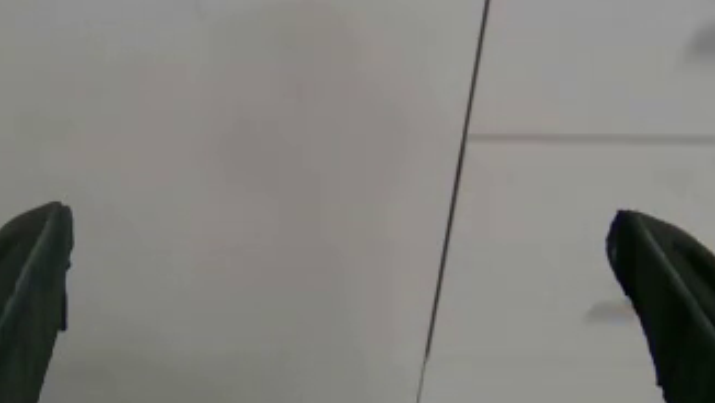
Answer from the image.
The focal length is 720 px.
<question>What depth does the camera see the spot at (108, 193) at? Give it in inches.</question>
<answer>Around 16.4 in.</answer>
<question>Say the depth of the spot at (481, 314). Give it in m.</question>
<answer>Looks like 0.494 m.</answer>
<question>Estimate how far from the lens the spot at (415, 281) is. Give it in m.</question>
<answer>Roughly 0.472 m from the viewpoint.</answer>
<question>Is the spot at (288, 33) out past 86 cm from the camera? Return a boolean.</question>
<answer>False</answer>
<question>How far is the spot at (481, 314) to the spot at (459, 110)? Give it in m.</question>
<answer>About 0.167 m.</answer>
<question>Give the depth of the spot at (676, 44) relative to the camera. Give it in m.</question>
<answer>Maybe 0.369 m.</answer>
